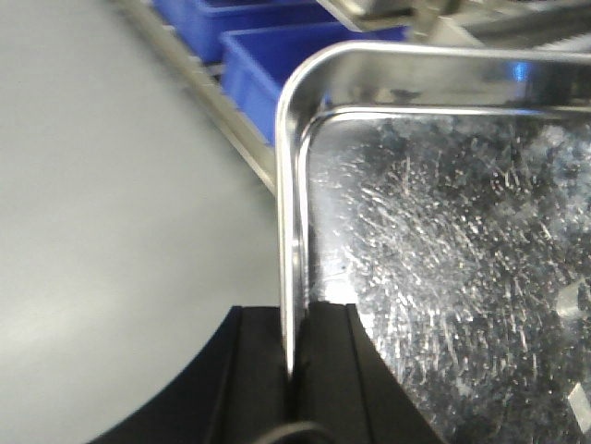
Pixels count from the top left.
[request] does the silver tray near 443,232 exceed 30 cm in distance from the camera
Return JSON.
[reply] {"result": false}
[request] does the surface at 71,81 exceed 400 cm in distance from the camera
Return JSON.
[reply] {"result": false}
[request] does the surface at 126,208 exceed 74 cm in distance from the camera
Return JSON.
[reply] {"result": true}
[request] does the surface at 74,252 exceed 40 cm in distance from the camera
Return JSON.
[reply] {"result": true}
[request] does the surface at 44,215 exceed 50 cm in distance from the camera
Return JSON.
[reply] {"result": true}
